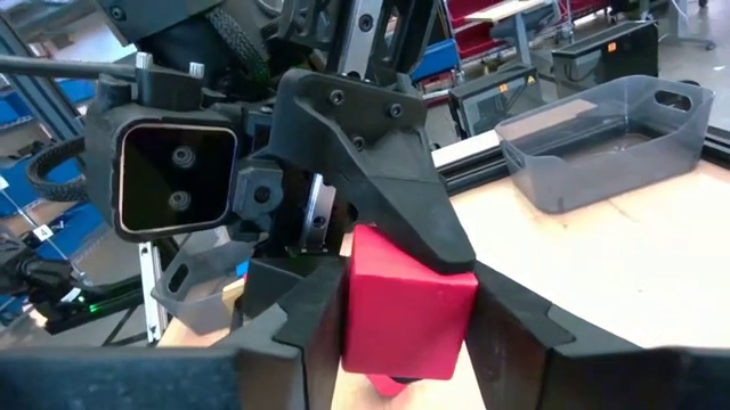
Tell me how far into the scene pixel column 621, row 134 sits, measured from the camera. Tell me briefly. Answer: Estimated at 514 millimeters.
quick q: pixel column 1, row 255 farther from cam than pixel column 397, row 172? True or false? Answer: True.
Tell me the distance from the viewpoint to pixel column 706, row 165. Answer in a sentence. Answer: It's roughly 405 millimeters from the lens.
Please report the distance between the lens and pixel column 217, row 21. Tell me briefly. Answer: Somewhere near 171 millimeters.
